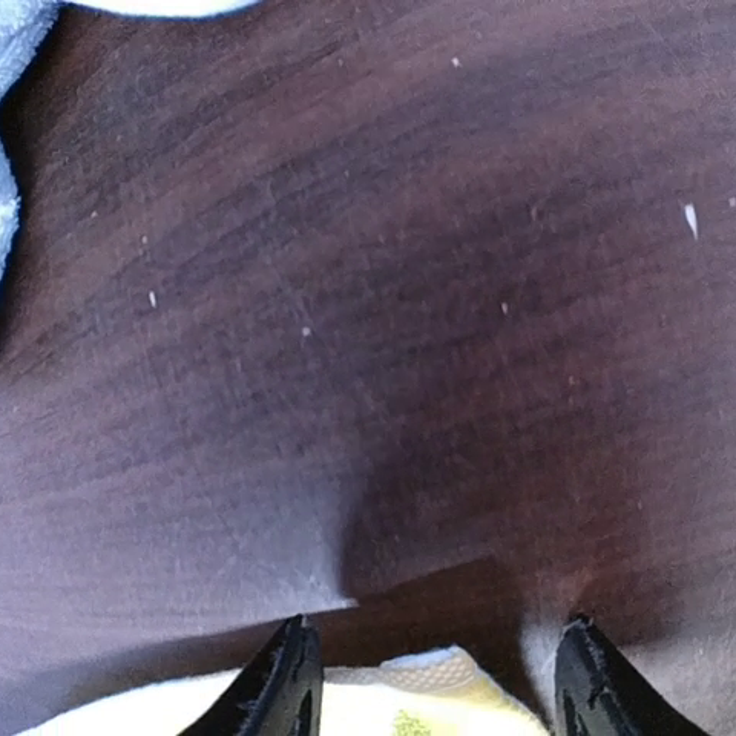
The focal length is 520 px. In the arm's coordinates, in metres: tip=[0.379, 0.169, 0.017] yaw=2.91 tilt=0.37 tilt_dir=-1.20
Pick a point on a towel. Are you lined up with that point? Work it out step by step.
Towel: pixel (436, 693)
Going straight down, the gripper lands at: (442, 625)
Offset right in the picture ≈ 0.000 m
Offset up in the picture ≈ -0.016 m
Picture right, in the arm's axes = (cos(yaw), sin(yaw)) = (cos(2.91), sin(2.91)) = (-0.973, 0.230)
Picture up, in the arm's axes = (-sin(yaw), cos(yaw)) = (-0.230, -0.973)
Move = offset right × picture right + offset up × picture up = 0.000 × (-0.973, 0.230) + (-0.016) × (-0.230, -0.973) = (0.004, 0.016) m
Goal = tip + move = (0.379, 0.169) + (0.004, 0.016) = (0.383, 0.185) m
Distance to move = √(0.004² + 0.016²) = 0.016 m
Lined up (within 0.02 m)? 0.016 < 0.02, so yes
